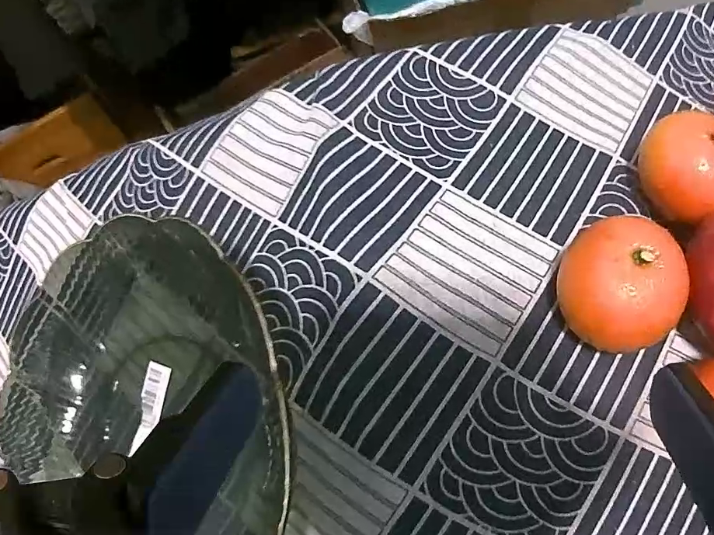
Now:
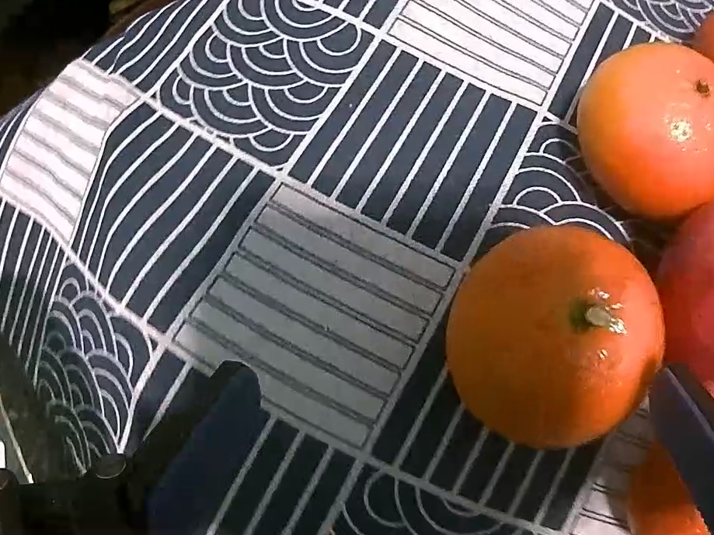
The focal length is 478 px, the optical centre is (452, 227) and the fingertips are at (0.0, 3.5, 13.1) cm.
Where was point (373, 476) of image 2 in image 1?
[501, 376]
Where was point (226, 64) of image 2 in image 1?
[403, 108]
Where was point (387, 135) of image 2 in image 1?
[515, 165]
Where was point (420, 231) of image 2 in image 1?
[537, 226]
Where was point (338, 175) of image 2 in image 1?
[484, 187]
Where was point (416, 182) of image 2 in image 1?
[535, 196]
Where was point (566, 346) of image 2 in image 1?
[631, 274]
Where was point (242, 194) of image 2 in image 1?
[419, 193]
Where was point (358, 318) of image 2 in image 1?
[497, 275]
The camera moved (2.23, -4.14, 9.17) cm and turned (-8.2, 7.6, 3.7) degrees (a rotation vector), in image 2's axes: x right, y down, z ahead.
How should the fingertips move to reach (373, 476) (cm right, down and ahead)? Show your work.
In image 1: (501, 376)
Lens distortion: too large to triangulate
Depth ≈ 13.7 cm
Right of the camera ≈ -2.5 cm
Down from the camera ≈ 8.0 cm
Offset = (right, down, depth) − fingertips = (-2.5, 8.0, 13.7) − (0.0, 3.5, 13.1) = (-2.5, 4.5, 0.6) cm
Between the fingers? no
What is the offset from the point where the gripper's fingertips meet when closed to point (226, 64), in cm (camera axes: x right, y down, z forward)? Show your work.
In image 1: (403, 108)
Lens distortion: too large to triangulate
Depth ≈ 17.7 cm
Right of the camera ≈ -9.5 cm
Down from the camera ≈ -6.9 cm
Offset = (right, down, depth) − fingertips = (-9.5, -6.9, 17.7) − (0.0, 3.5, 13.1) = (-9.5, -10.4, 4.6) cm
Between the fingers? no
